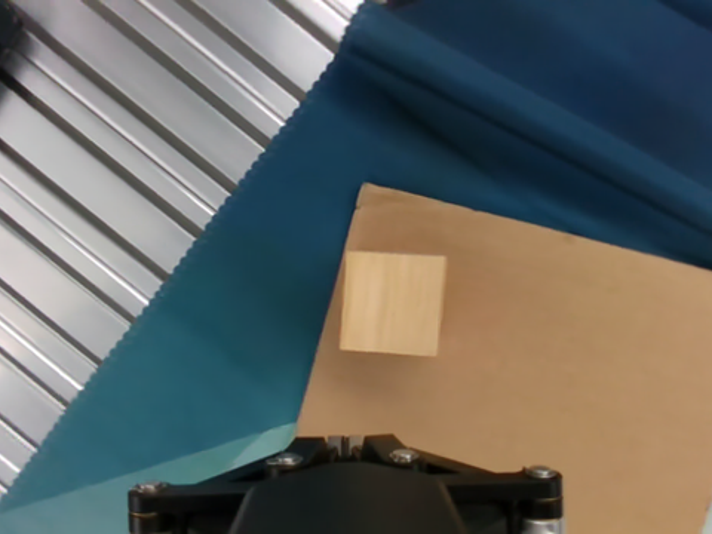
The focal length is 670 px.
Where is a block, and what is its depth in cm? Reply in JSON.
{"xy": [395, 282], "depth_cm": 40.1}
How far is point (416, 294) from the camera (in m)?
0.401
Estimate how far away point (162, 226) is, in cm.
47.4
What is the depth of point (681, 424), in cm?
45.5
